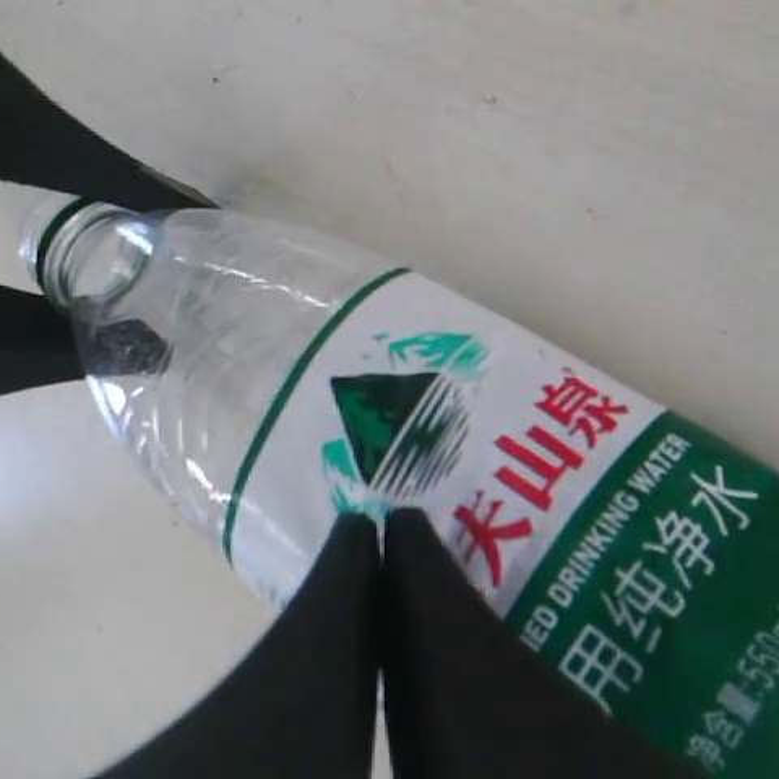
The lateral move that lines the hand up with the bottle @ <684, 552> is 39 mm to the right.
